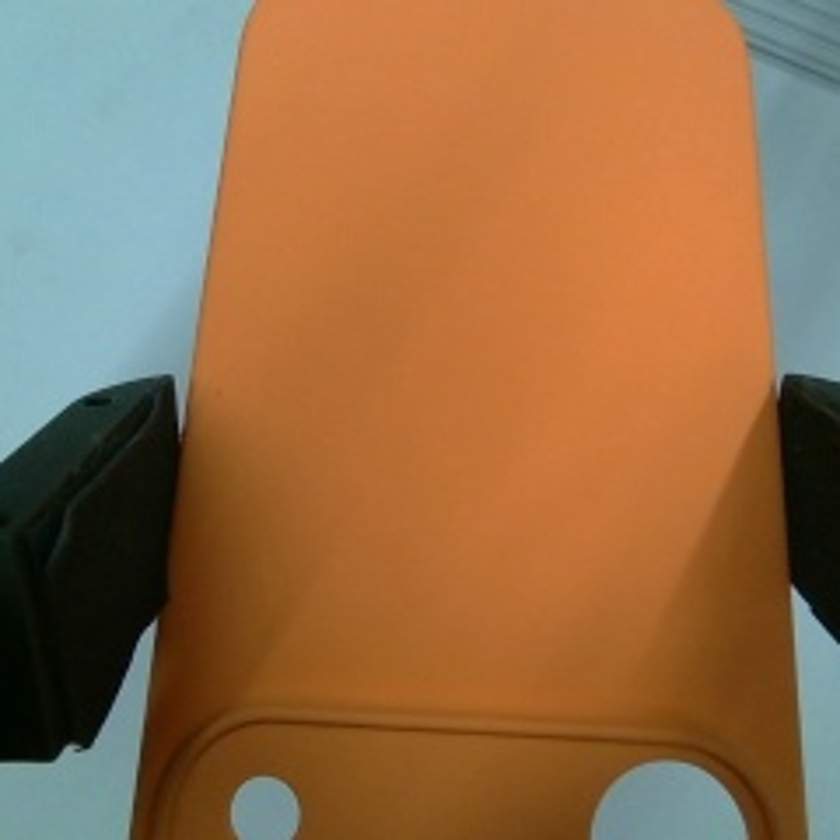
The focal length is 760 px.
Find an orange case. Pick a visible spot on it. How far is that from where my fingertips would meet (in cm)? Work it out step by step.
Where the fingertips would meet: at (494, 433), depth ≈ 11.2 cm
Orange case: at (474, 621), depth ≈ 8.3 cm
Ahead = object depth - fingertip depth = 8.3 - 11.2 = -2.9 cm
Right of the fingertips ≈ -0.5 cm
Down from the fingertips ≈ 2.0 cm
Total distance = √(ahead² + right² + down²) = √((-2.9)² + (-0.5)² + 2.0²) = 3.6 cm
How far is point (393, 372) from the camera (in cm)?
9.1
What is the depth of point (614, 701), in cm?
8.1
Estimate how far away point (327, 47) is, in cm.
10.2
